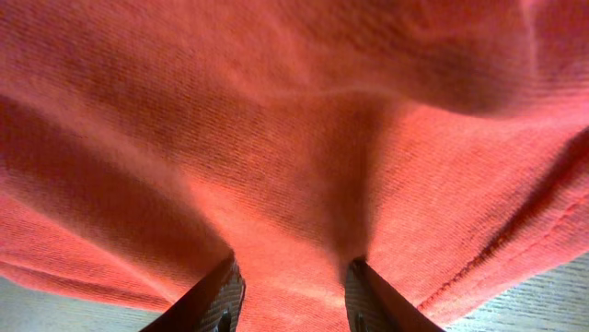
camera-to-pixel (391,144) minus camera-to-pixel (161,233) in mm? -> -27 mm.
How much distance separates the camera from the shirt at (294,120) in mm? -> 68 mm.
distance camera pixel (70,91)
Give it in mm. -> 65 mm.
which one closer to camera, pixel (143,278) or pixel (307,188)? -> Pixel (307,188).
